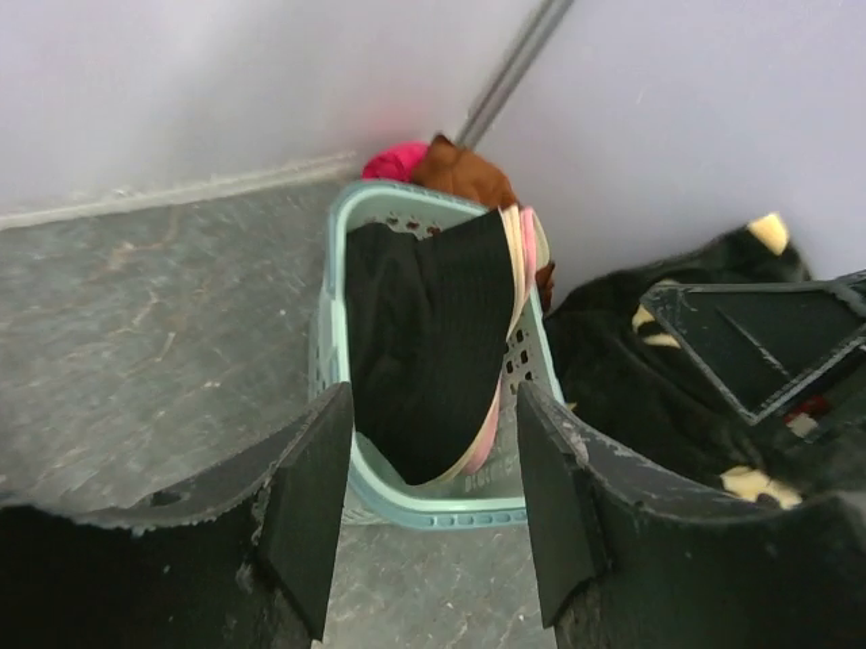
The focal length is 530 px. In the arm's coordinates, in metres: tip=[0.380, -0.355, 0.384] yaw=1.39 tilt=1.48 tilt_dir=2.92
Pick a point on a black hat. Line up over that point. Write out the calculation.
Black hat: at (428, 300)
Where the gripper would land: (242, 577)
Gap right in the picture ≈ 0.078 m
Gap up in the picture ≈ 0.176 m
Picture right, in the arm's axes = (cos(yaw), sin(yaw)) = (cos(1.39), sin(1.39)) = (0.180, 0.984)
Picture up, in the arm's axes = (-sin(yaw), cos(yaw)) = (-0.984, 0.180)
Move = gap right × picture right + gap up × picture up = 0.078 × (0.180, 0.984) + 0.176 × (-0.984, 0.180) = (-0.159, 0.108) m
Target = tip + move = (0.380, -0.355) + (-0.159, 0.108) = (0.221, -0.247) m
Length of the move = √((-0.159)² + 0.108²) = 0.192 m
Lined up before the move (within 0.02 m)? 0.192 ≥ 0.02, so no
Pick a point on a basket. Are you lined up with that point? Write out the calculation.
Basket: at (497, 503)
Where the gripper would land: (242, 577)
Gap right in the picture ≈ 0.139 m
Gap up in the picture ≈ 0.033 m
Picture right, in the arm's axes = (cos(yaw), sin(yaw)) = (cos(1.39), sin(1.39)) = (0.180, 0.984)
Picture up, in the arm's axes = (-sin(yaw), cos(yaw)) = (-0.984, 0.180)
Move = gap right × picture right + gap up × picture up = 0.139 × (0.180, 0.984) + 0.033 × (-0.984, 0.180) = (-0.007, 0.143) m
Target = tip + move = (0.380, -0.355) + (-0.007, 0.143) = (0.373, -0.212) m
Length of the move = √((-0.007)² + 0.143²) = 0.143 m
Lined up (within 0.02 m)? 0.143 ≥ 0.02, so no
